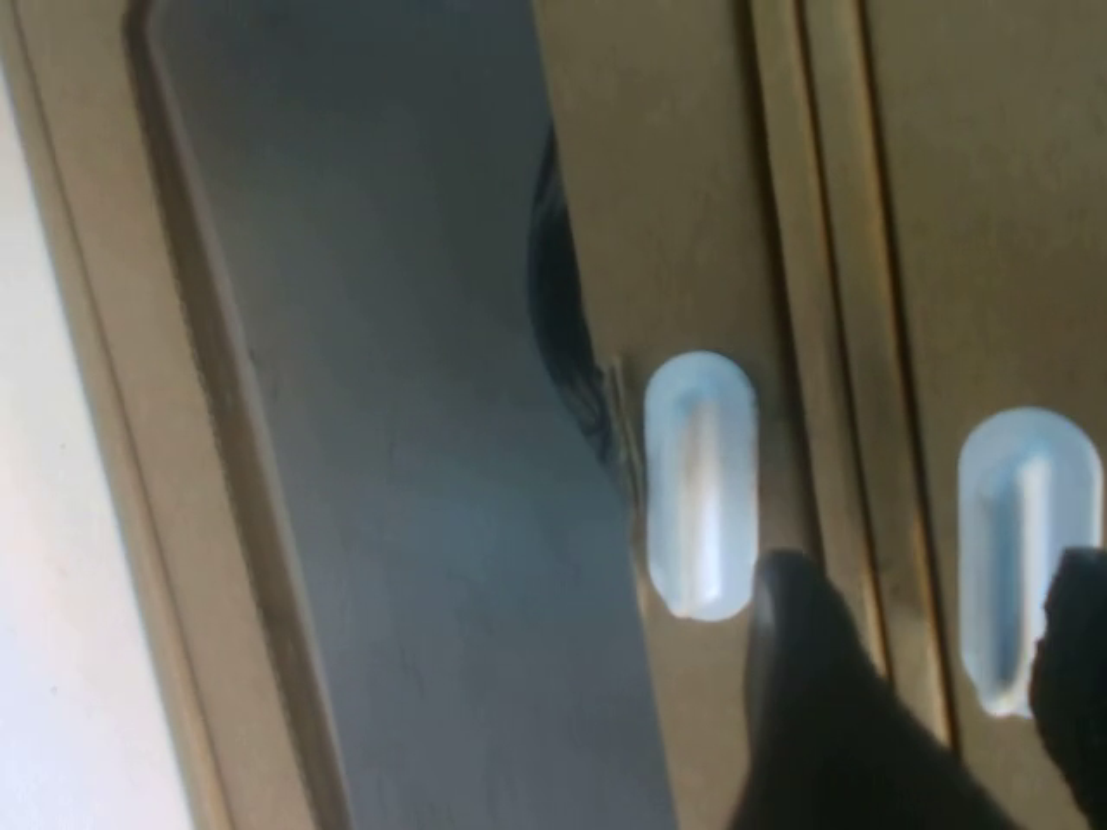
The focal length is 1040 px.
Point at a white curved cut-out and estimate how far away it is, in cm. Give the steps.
Location: (1028, 471)
Edge pixels: (1030, 408), (1030, 663)
Size in pixels = 663 - 408 = 255 px
Real size ≈ 3.0 cm
Depth = focal length * real size / size in pixels = 1040 * 3.0 / 255 = 12.2 cm
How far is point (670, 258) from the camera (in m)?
0.138
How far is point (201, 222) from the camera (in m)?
0.188
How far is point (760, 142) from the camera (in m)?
0.129
